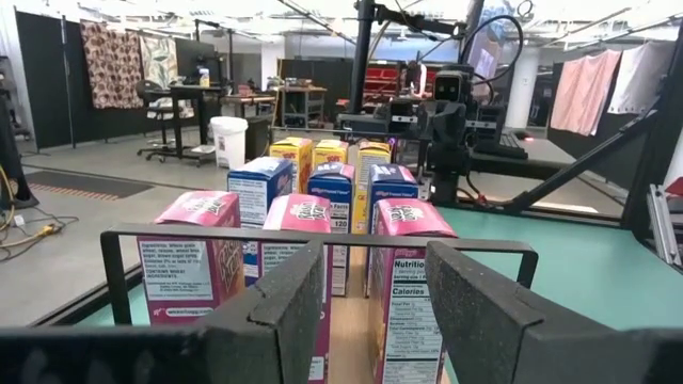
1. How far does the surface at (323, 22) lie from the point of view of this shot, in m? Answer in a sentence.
The picture puts the surface at (323, 22) at a depth of 4.799 meters.
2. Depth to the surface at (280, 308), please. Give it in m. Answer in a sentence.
The distance from the camera to the surface at (280, 308) is 0.064 meters.
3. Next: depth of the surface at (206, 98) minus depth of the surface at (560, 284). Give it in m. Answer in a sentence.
The difference in camera distance, the surface at (206, 98) minus the surface at (560, 284), is 3.867 meters.
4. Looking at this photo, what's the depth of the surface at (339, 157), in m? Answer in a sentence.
The picture puts the surface at (339, 157) at a depth of 0.464 meters.
